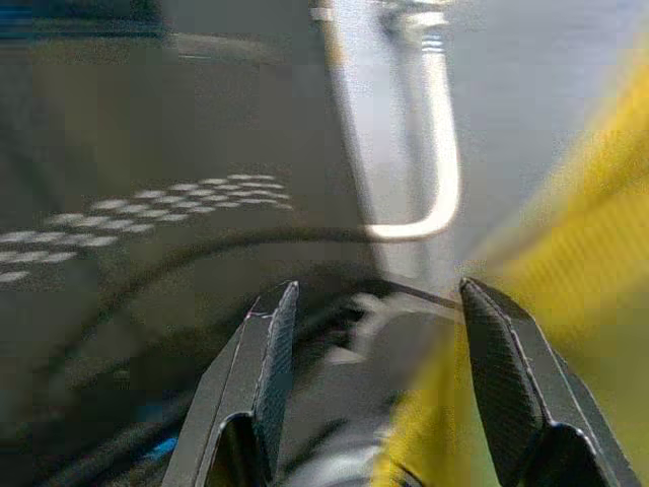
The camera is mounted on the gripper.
Operator: Checking: how far is the spot at pixel column 478, row 295 from the yellow garment at column 578, row 305, in cm? Round it.
Robot: 2 centimeters
Operator: What's the camera depth reading for the spot at pixel column 528, row 378, in cm? Round it.
Robot: 7 centimeters
Operator: Give the depth of the yellow garment at column 578, row 305 relative to the camera. I need it in cm. Round it.
Robot: 9 centimeters
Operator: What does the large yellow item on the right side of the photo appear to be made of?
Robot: It appears to be made of a soft fabric.
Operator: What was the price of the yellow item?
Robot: The photo cannot show that.
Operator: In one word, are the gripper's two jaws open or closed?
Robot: Open
Operator: Need to know if the spot at pixel column 478, row 295 is further from the camera than the spot at pixel column 226, row 377. Reply YES or NO.
Robot: YES
